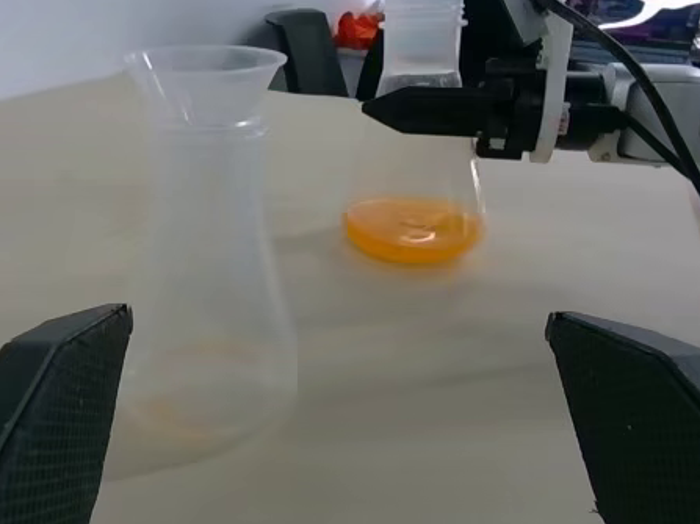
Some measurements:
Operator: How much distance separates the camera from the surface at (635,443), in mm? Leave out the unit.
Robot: 77
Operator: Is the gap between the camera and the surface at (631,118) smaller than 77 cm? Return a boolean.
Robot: true
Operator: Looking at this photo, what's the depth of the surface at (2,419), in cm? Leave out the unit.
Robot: 5.9
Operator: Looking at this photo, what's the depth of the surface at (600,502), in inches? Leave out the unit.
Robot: 3.3
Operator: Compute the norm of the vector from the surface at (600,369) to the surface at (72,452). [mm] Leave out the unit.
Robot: 71
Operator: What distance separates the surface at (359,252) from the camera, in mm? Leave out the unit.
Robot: 406
